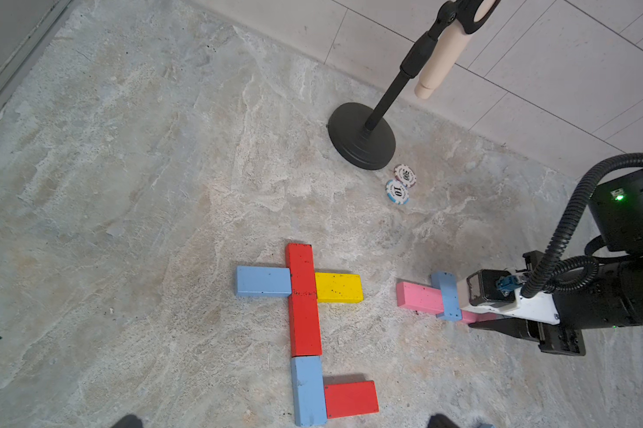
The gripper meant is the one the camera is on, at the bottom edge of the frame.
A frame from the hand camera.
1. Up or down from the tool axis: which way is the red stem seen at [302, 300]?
down
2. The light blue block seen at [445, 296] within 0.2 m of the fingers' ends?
no
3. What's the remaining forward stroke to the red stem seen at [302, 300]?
20.4 cm
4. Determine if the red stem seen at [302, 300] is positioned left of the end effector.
no
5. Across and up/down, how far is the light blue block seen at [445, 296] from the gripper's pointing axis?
right by 21.1 cm, down by 13.0 cm
